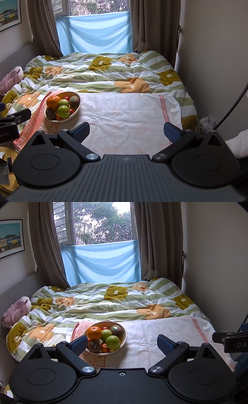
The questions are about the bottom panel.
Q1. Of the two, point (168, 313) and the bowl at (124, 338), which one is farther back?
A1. point (168, 313)

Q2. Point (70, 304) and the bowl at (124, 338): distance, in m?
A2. about 0.878 metres

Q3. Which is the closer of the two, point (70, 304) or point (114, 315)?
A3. point (114, 315)

